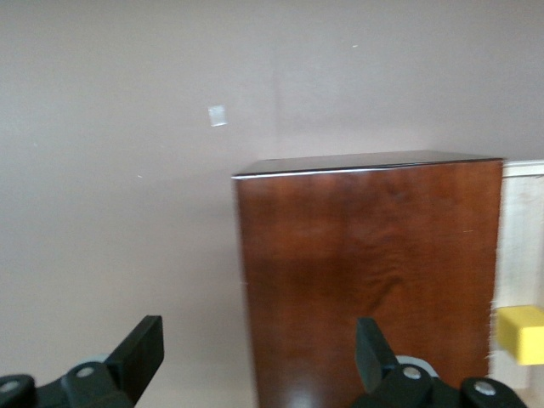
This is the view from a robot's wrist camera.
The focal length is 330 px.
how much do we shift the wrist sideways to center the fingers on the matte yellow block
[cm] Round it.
Right: 30 centimeters.
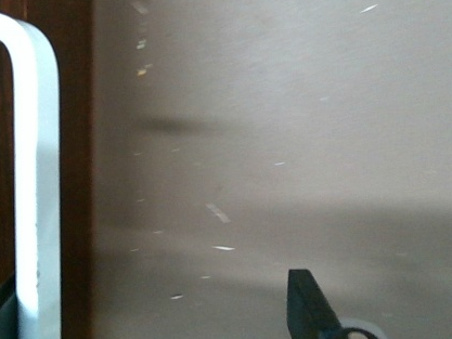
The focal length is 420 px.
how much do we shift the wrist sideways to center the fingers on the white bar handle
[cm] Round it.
Left: 3 centimeters.
